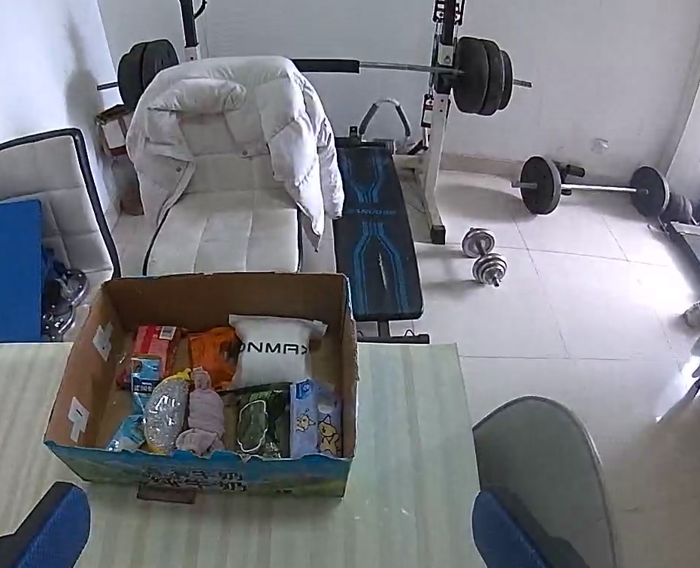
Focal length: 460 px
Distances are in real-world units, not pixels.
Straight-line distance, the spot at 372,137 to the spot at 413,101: 0.27 m.
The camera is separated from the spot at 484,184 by 2.32 m.
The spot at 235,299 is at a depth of 0.61 m.
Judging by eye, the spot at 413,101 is 2.04 m from the camera.
